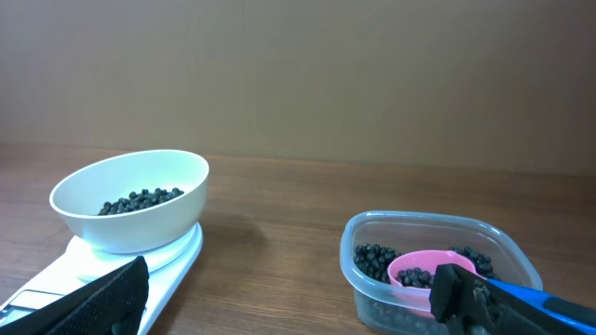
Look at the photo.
the bowl at (127, 233) sideways correction = left 7 inches
lateral correction for the scale at (84, 264) = left
tool tip to the scale at (84, 264) along axis = 7 inches
the bowl at (127, 233) offset from fingertips along pointing direction = 7 inches
